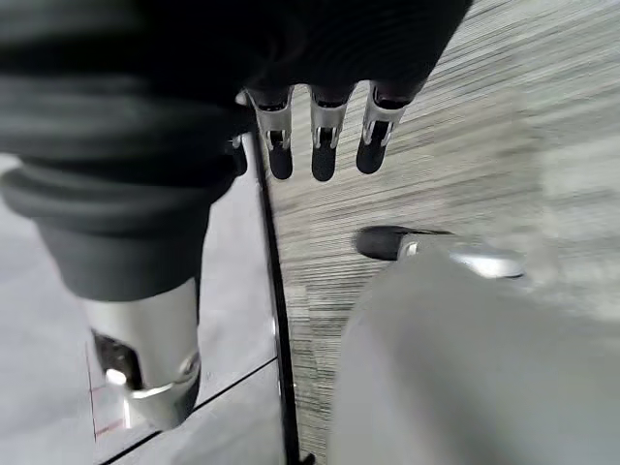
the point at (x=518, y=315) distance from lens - 15.0 cm.
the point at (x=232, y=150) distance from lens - 7.3 cm.
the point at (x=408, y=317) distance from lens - 15.5 cm.
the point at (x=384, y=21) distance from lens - 7.0 cm.
